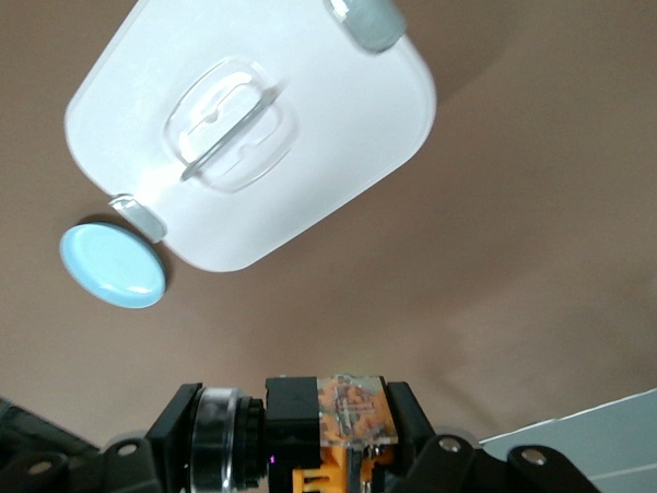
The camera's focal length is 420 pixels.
1. please estimate depth for the orange switch at (x=323, y=479)
Measure in cm. No need to be exact.
Relative to the camera, the orange switch at (x=323, y=479) sits at a depth of 13 centimeters.
2. How far into the scene is the point at (x=478, y=218), counting from the camera, in cm? No need to be exact.
From the viewpoint of this photo, the point at (x=478, y=218) is 57 centimeters away.
3. i need the depth for the point at (x=582, y=101)
Measure in cm. No need to be exact.
The camera depth at the point at (x=582, y=101) is 46 centimeters.
4. Which is further off, the point at (x=38, y=361) or the point at (x=602, y=100)?
Of the pair the point at (x=38, y=361) and the point at (x=602, y=100), the one farther out is the point at (x=38, y=361).
5. Estimate the distance from the camera to the point at (x=6, y=62). Measure in cm. No need to be exact.
Looking through the camera, the point at (x=6, y=62) is about 55 centimeters away.
6. Depth reading at the point at (x=606, y=390), in cm? No need to be exact.
Measured from the camera, the point at (x=606, y=390) is 72 centimeters away.
